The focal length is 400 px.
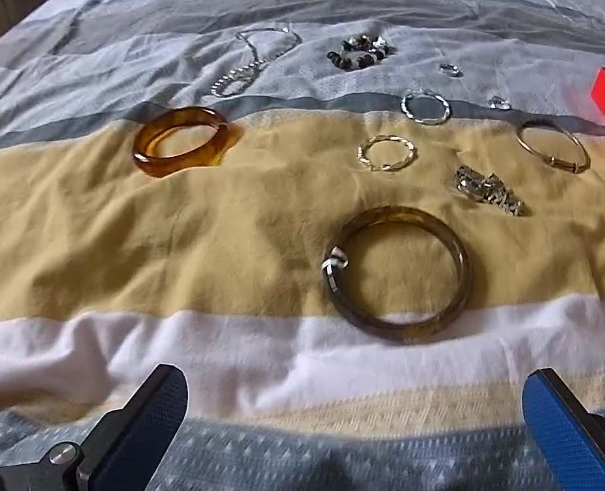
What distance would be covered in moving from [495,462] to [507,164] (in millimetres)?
206

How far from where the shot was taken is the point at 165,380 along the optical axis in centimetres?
9.7

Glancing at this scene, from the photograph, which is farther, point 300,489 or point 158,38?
point 158,38

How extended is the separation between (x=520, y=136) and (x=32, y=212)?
0.388 metres

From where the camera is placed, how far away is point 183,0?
0.524 meters

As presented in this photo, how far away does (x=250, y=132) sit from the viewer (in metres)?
0.291

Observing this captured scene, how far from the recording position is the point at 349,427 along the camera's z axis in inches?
6.27

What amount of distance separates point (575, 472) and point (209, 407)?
154 mm

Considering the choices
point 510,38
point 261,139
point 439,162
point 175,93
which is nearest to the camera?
point 439,162

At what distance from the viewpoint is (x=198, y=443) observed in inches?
5.71

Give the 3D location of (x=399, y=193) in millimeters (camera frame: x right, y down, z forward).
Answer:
(56, -30, 227)

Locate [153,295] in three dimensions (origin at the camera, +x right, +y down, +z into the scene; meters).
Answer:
(-0.084, 0.027, 0.212)

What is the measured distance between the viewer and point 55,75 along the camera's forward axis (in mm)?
392

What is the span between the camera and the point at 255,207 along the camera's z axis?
0.225 meters

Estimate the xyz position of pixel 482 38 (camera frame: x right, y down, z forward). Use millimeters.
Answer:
(214, -259, 412)

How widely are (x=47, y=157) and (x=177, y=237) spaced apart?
17.7 cm

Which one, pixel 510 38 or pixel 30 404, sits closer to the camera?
pixel 30 404

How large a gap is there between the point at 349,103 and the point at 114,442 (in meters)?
0.295

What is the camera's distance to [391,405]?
154 millimetres

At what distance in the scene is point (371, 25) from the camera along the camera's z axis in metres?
0.416

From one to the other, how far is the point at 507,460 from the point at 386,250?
4.79 inches

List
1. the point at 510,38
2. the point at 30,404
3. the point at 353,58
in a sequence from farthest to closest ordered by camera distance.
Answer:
the point at 510,38 > the point at 353,58 > the point at 30,404

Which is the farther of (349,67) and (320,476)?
(349,67)
